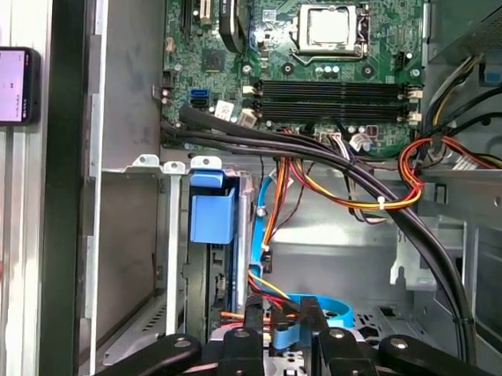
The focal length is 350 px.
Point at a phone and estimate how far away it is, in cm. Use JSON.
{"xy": [6, 84], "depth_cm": 35.1}
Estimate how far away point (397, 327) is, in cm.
30.6
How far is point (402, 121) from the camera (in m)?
0.323
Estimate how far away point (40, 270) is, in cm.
36.4
